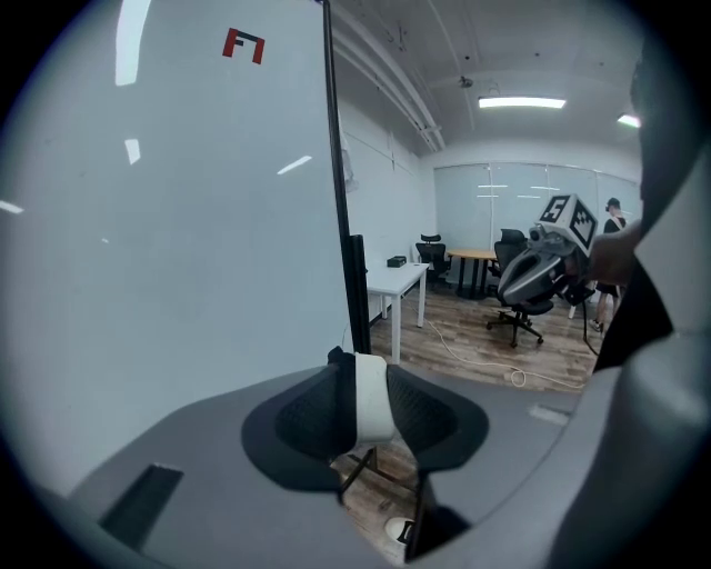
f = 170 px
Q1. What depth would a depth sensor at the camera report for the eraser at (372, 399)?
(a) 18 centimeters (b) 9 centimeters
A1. b

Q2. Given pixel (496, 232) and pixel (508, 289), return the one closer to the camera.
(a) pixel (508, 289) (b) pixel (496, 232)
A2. a

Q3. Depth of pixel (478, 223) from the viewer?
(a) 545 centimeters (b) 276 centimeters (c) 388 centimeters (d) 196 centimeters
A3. b

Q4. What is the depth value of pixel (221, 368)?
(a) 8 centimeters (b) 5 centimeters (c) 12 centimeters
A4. c

